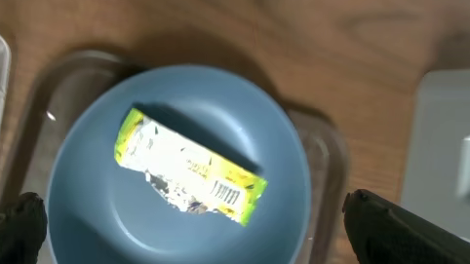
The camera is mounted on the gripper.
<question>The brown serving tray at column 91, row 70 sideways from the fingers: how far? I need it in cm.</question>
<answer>Left by 8.6cm.</answer>
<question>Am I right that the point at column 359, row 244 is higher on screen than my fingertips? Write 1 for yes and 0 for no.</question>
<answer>0.</answer>
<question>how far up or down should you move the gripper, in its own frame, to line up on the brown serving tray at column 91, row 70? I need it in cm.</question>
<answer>Down by 2.6cm.</answer>
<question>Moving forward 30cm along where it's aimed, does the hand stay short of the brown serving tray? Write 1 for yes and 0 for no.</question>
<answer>0</answer>
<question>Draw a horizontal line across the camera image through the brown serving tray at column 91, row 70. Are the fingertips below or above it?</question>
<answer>Below.</answer>
